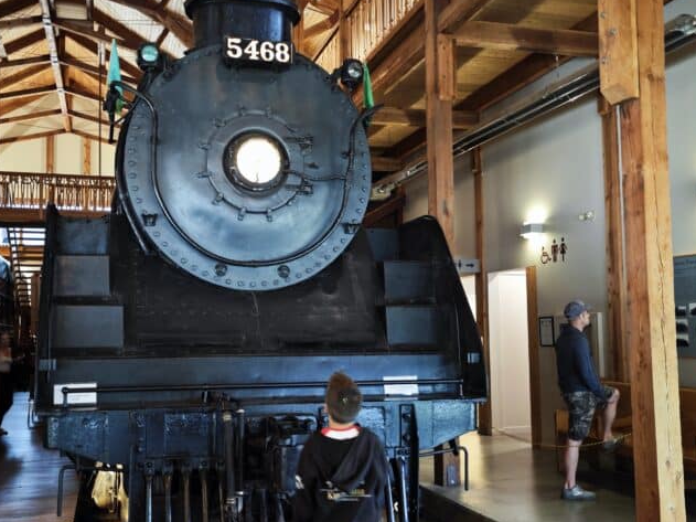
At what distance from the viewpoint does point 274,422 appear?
3179 mm

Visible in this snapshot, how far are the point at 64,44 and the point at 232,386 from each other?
14827mm

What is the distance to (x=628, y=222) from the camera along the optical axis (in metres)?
3.64

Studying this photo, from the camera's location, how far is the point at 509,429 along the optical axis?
8936mm

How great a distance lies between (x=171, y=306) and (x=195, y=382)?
0.48 meters

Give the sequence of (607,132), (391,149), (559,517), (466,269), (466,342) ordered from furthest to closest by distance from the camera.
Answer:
(391,149) > (466,269) > (607,132) > (559,517) > (466,342)

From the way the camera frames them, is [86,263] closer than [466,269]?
Yes

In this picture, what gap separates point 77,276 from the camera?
137 inches

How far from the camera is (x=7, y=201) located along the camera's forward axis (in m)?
13.3

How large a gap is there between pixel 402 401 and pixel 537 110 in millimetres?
4342

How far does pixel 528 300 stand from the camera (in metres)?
8.06

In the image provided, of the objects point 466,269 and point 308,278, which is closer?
point 308,278

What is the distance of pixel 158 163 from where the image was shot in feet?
11.8

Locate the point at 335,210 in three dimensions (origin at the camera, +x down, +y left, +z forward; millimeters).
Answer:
(-266, 66, 3916)

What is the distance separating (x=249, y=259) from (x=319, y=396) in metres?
0.80

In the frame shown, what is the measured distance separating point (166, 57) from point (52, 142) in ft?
63.7

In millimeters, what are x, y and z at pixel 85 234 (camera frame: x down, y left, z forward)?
(-132, 1308, 3645)

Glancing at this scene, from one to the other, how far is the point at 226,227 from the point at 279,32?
1166 millimetres

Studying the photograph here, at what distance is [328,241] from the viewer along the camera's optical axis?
12.8 feet

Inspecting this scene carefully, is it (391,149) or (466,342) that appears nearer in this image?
(466,342)

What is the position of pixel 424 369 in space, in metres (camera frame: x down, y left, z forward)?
(0.53, -0.37, 3.69)

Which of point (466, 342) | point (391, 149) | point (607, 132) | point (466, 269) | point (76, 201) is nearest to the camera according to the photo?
point (466, 342)

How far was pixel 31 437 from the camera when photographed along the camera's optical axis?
341 inches
